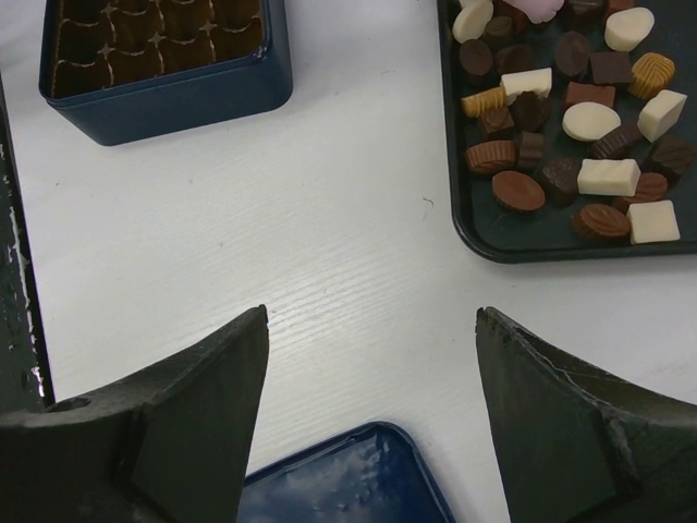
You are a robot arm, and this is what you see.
depth at the chocolate located at (x=570, y=120) ... 32.2 cm
further back: pixel (x=674, y=320) or pixel (x=50, y=491) ... Pixel (x=674, y=320)
pixel (x=506, y=381) range from camera ... 11.1 cm
distance camera to pixel (x=376, y=448) ... 29.5 cm
depth separation pixel (x=549, y=306) to pixel (x=297, y=221) ... 5.4 cm
viewer distance to pixel (x=611, y=129) ... 31.5 cm
est. distance pixel (x=674, y=320) to the chocolate located at (x=570, y=120) ... 15.1 cm
